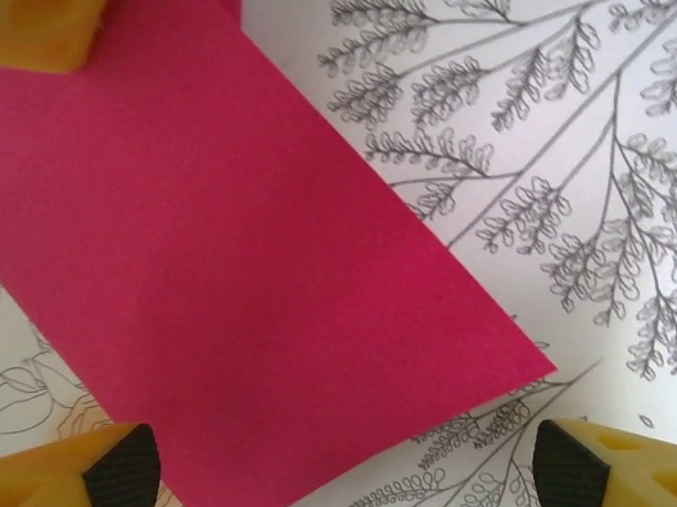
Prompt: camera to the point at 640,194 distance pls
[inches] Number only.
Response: 4.0

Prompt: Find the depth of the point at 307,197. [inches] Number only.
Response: 4.0

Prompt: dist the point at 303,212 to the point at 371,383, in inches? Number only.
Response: 1.6

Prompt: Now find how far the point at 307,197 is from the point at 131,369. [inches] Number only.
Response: 2.3

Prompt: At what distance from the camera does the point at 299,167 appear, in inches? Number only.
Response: 4.0

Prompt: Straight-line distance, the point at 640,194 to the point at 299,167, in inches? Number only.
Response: 2.7

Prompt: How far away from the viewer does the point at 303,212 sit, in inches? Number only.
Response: 4.0

